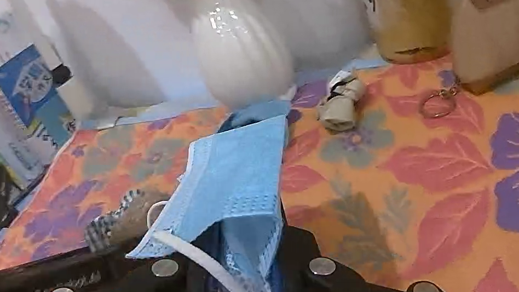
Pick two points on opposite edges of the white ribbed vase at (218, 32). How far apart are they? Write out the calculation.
True size ≈ 7.1 cm
Edge pixels: (194, 43), (262, 15)
Size in pixels = sqrt((262 - 194)^2 + (43 - 15)^2) = 74 px
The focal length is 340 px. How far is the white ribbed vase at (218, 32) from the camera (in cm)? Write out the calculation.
Depth = focal length * true size / size in pixels = 340 * 7.1 / 74 = 32.6 cm
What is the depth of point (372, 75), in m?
0.306
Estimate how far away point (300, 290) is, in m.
0.074
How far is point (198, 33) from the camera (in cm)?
32.0
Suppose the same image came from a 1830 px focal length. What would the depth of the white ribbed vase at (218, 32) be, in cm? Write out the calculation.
Depth = focal length * true size / size in pixels = 1830 * 7.1 / 74 = 175.6 cm
